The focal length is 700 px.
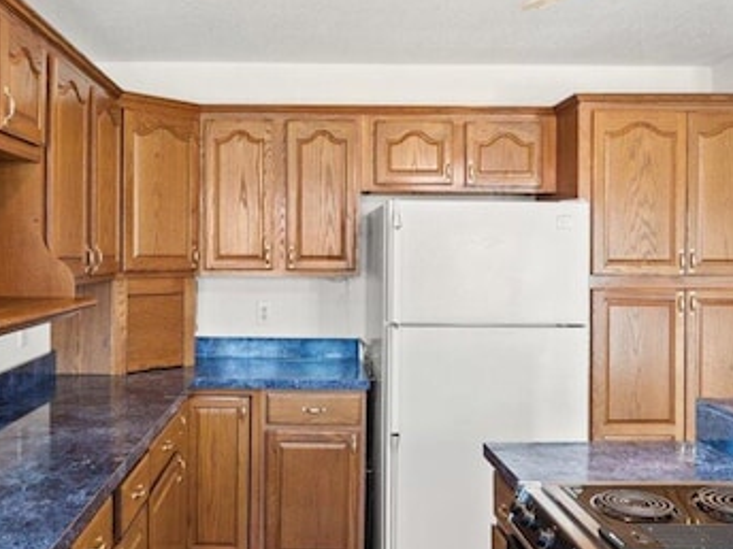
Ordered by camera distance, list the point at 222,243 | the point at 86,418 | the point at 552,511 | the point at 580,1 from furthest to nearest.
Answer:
the point at 222,243 > the point at 580,1 > the point at 86,418 > the point at 552,511

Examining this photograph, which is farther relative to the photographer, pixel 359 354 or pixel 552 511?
pixel 359 354

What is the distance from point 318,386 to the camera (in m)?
3.03

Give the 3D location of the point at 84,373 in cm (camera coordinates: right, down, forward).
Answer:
(-124, 44, 298)

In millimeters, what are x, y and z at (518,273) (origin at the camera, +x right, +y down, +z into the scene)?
(603, -6, 2892)

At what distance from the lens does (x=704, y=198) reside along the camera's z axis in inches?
124

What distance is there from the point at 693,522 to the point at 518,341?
1.46 metres

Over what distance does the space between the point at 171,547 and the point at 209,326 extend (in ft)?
4.16

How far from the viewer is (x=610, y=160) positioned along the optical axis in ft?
10.2

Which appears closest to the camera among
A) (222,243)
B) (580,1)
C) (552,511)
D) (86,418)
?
(552,511)

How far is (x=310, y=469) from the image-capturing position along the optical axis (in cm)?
304

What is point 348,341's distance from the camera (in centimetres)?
357

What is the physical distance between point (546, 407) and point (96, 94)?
2.19m

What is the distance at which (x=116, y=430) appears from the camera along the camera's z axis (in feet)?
6.95

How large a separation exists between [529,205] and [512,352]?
0.60 meters

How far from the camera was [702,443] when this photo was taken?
2.04m

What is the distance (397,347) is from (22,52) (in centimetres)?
172

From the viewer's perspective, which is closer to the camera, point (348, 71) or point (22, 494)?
point (22, 494)

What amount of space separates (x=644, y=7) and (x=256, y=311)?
217cm

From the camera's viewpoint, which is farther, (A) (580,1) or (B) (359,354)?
(B) (359,354)

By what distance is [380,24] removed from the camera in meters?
2.91

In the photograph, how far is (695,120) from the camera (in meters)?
3.13

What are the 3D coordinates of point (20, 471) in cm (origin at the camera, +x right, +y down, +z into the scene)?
(-87, 50, 170)
